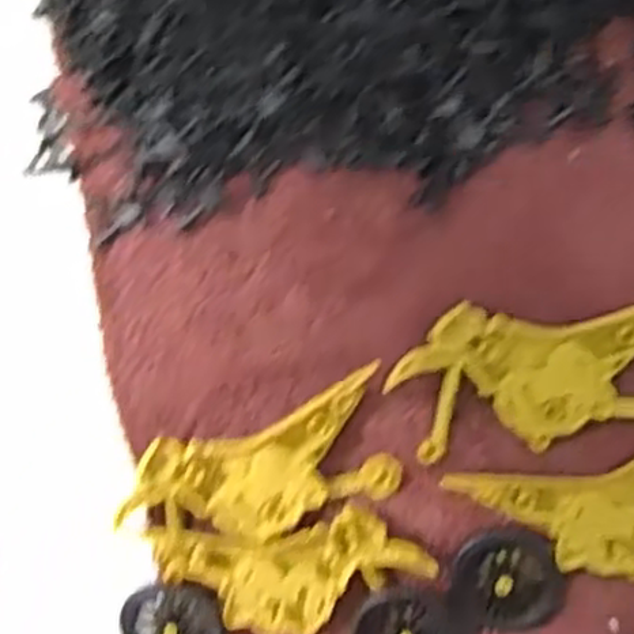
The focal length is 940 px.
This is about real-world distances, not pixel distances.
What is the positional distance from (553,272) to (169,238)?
0.442 ft

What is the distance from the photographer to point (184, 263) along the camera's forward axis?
13.26 inches

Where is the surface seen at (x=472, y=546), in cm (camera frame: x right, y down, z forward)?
(5.6, 8.2, 34.4)

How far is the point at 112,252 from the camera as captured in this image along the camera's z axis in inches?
13.19

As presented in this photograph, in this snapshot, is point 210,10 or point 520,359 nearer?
point 210,10

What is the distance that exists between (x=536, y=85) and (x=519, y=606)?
0.597ft

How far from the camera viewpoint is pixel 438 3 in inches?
11.28

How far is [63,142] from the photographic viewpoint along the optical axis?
1.104 feet

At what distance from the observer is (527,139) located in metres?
0.312

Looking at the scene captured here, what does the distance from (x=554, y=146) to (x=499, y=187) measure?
2.3cm

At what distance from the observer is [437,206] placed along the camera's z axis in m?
0.322

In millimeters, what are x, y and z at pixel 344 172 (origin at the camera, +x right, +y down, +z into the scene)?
(10, -51, 328)

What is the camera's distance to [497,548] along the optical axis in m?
0.342

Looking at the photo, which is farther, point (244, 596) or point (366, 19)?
point (244, 596)

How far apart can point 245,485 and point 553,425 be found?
0.361 feet

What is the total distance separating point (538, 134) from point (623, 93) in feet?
0.112

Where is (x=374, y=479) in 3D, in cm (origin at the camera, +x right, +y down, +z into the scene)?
(2.1, 5.8, 34.2)

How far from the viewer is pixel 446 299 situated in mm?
326

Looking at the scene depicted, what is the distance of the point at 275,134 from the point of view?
31.5cm

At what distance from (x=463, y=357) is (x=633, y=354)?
57 millimetres
